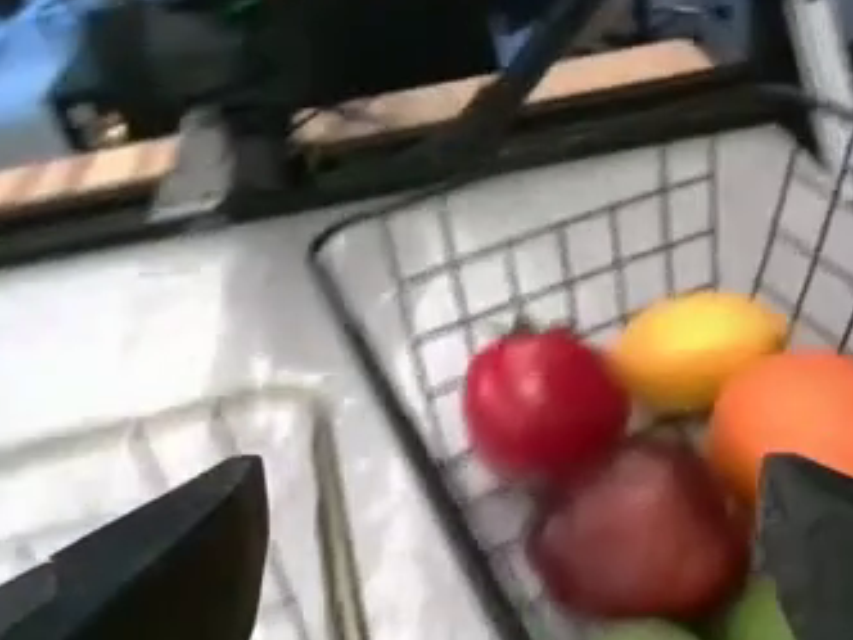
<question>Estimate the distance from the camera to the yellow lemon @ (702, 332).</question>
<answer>0.365 metres</answer>
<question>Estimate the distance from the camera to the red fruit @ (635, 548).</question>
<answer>0.278 metres</answer>
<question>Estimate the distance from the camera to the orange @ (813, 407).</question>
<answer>0.290 metres</answer>
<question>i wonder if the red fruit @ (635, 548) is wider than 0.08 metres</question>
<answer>nope</answer>
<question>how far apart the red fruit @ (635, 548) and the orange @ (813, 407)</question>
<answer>0.081 metres</answer>
